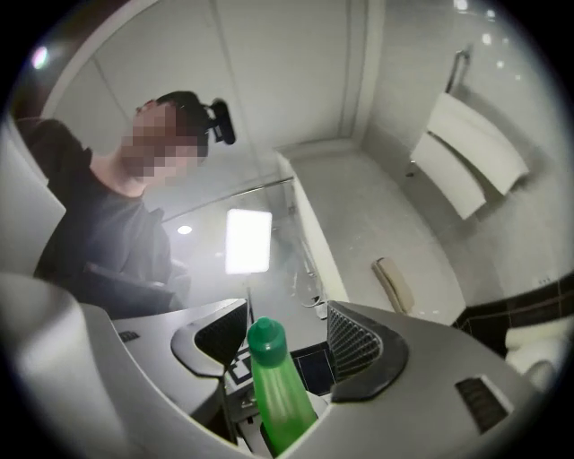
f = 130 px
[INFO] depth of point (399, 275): 15.2 inches
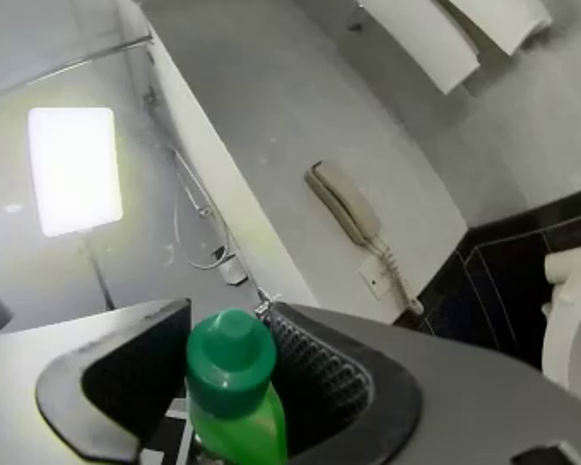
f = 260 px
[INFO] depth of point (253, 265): 35.7 inches
